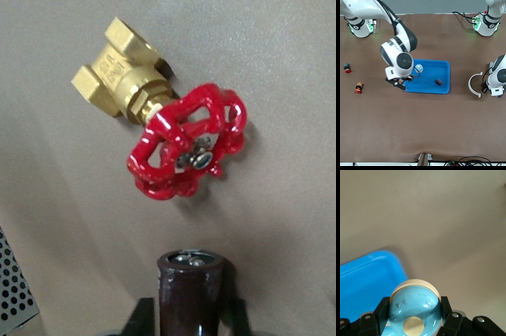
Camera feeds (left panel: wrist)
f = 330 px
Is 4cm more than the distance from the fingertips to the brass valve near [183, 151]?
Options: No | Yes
No
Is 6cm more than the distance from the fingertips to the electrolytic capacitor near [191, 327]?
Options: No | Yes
Yes
